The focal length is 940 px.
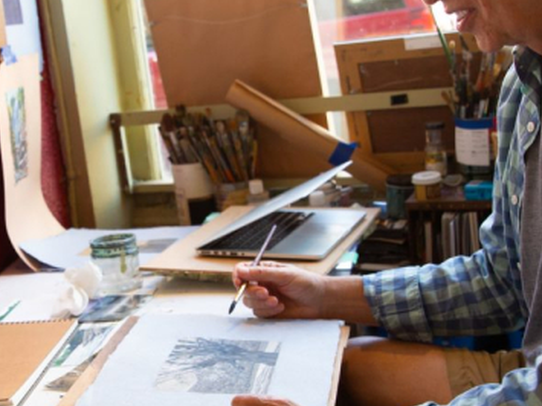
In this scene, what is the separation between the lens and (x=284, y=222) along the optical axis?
5.92 feet

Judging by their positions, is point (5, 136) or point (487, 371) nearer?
point (487, 371)

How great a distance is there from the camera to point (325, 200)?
2.08 meters

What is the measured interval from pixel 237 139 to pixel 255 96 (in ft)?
0.34

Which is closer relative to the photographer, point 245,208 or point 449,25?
point 245,208

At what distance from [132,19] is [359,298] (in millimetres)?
1251

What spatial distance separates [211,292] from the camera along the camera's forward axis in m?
1.56

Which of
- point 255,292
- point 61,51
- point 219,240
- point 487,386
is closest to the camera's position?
point 487,386

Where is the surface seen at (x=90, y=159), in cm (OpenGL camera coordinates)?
(-43, 10, -222)

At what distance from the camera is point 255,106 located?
217 centimetres

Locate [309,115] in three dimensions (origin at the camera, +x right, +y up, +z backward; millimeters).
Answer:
(85, 204, -2242)

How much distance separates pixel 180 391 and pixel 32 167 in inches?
37.9

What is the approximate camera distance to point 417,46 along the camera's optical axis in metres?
2.12

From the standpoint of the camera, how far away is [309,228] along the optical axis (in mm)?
1761

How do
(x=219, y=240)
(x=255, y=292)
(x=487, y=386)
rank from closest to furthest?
(x=487, y=386)
(x=255, y=292)
(x=219, y=240)

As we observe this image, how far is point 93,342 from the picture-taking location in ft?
4.46

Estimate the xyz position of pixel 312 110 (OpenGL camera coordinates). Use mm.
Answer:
(92, 213, -2228)

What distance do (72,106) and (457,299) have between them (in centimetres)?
110

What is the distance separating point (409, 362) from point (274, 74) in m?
0.98

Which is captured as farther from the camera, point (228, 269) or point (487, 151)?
point (487, 151)

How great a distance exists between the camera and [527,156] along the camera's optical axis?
1.34m

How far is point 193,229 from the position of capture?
1.96 metres

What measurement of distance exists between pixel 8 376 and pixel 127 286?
0.41 metres
